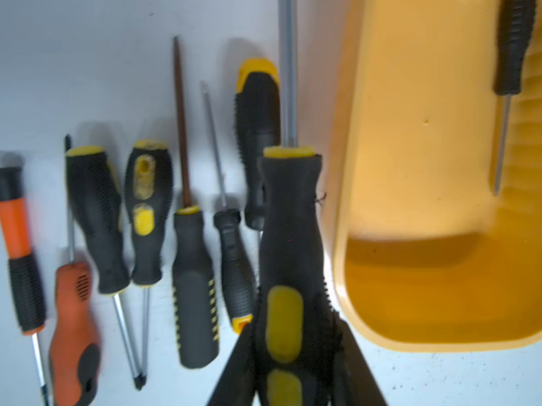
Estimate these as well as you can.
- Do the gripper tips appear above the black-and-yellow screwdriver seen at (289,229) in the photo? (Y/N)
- N
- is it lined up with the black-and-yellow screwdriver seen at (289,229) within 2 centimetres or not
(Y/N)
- N
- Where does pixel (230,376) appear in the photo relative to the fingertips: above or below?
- below
